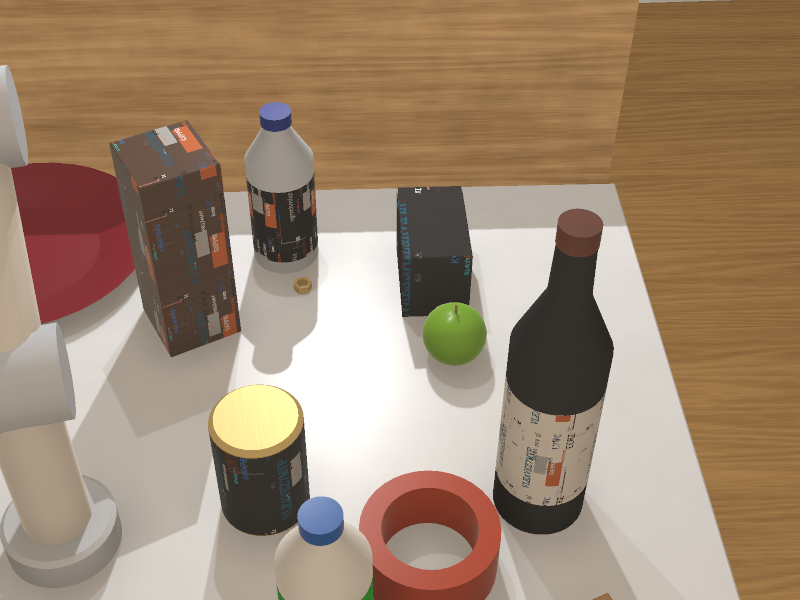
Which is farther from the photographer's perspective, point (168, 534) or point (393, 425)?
point (393, 425)

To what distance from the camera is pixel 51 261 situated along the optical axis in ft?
3.78

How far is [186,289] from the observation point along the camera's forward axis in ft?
3.33

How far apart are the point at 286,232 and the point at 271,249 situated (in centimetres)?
2.9

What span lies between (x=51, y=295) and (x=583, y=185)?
23.04 inches

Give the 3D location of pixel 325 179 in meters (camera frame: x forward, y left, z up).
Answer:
(1.321, 0.088, 0.142)

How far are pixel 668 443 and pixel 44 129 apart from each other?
75.8 cm

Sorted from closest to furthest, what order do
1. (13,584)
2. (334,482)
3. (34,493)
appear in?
(34,493), (13,584), (334,482)

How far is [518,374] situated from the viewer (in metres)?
0.81

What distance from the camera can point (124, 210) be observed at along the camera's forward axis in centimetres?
101.4

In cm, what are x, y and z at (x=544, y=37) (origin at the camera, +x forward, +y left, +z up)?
(120.3, -15.5, 28.2)

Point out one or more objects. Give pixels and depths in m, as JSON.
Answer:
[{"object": "bottle", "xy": [323, 556], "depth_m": 0.735}]

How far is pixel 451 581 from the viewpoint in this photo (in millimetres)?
833

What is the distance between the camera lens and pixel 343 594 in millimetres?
744

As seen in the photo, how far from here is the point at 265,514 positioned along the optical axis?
89.2 cm

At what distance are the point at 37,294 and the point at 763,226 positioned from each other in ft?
6.43

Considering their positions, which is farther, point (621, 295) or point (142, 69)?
point (142, 69)

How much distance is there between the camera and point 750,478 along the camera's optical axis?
210.5cm
